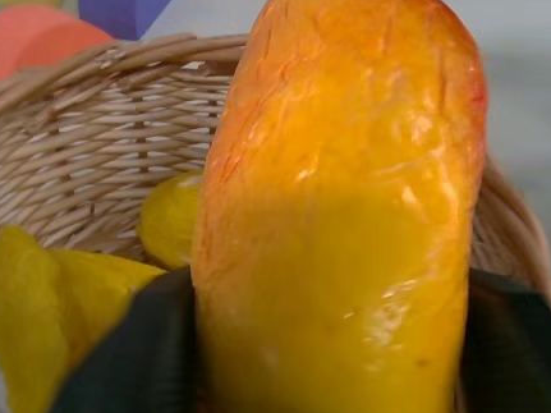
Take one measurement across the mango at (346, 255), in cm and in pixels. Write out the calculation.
Physical span ≈ 4.1 cm
Endpoints: (194, 237), (467, 271)
Span in the image = √((467 − 194)² + (271 − 237)²) = 275 px
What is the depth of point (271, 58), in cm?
8.0
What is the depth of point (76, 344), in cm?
14.8
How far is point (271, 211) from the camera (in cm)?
7.0
